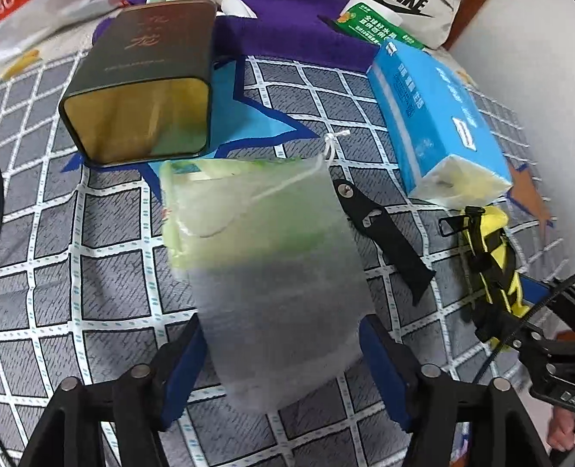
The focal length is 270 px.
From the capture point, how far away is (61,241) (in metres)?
0.108

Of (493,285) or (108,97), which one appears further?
(493,285)

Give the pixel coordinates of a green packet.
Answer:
(376, 23)

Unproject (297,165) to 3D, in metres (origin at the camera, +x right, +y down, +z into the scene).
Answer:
(0.005, -0.032, 0.121)

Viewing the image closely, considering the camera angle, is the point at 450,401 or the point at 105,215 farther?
the point at 105,215

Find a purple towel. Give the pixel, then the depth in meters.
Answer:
(289, 36), 0.189 meters

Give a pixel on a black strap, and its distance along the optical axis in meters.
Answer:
(380, 234), 0.158 meters

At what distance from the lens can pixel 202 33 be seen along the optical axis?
0.375 feet

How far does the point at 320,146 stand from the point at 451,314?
15.2 cm

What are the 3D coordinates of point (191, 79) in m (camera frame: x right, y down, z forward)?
(-0.043, -0.070, 0.099)

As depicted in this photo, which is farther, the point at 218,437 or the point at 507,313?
the point at 507,313

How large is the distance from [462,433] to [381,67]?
31.9 centimetres

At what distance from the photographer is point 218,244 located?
10.1cm

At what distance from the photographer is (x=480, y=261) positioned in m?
0.128

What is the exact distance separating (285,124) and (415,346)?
0.171 meters

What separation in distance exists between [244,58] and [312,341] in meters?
0.225

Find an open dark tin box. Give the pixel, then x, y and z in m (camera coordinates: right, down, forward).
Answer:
[146, 83], at (-0.062, -0.068, 0.093)

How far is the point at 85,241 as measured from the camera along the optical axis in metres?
0.111

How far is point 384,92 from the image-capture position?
0.208 metres

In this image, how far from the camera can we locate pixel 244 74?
188mm

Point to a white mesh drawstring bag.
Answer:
[272, 277]

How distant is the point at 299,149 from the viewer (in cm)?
17.0
